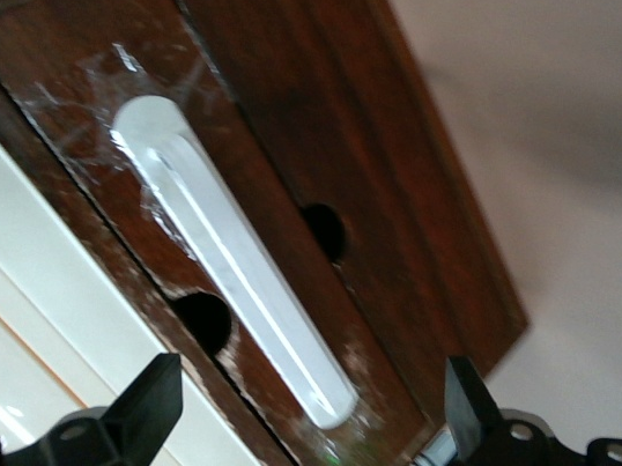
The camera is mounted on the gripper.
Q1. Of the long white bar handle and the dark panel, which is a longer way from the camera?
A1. the dark panel

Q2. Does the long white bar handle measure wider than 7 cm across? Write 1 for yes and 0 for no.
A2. 0

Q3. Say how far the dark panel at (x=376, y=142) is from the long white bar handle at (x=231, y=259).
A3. 11.7 cm

